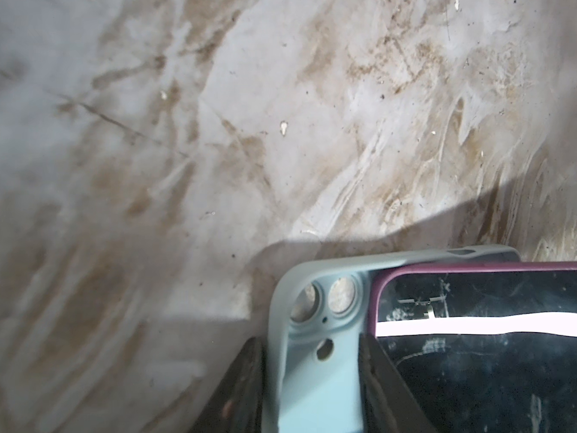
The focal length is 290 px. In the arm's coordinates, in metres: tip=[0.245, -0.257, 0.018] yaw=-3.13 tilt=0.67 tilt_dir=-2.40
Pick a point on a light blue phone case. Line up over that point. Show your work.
Light blue phone case: at (319, 392)
Going straight down, the gripper lands at: (294, 342)
Error right in the image ≈ 0.010 m
Error up in the image ≈ -0.020 m
Image right, in the arm's axes = (cos(yaw), sin(yaw)) = (cos(-3.13), sin(-3.13)) = (-1.000, -0.012)
Image up, in the arm's axes = (-sin(yaw), cos(yaw)) = (0.012, -1.000)
Move = error right · image right + error up · image up = 0.010 · (-1.000, -0.012) + (-0.020) · (0.012, -1.000) = (-0.010, 0.020) m
Goal = tip + move = (0.245, -0.257) + (-0.010, 0.020) = (0.235, -0.237) m
Distance to move = √((-0.010)² + 0.020²) = 0.022 m
Already lined up (within 0.02 m)? 0.022 ≥ 0.02, so no
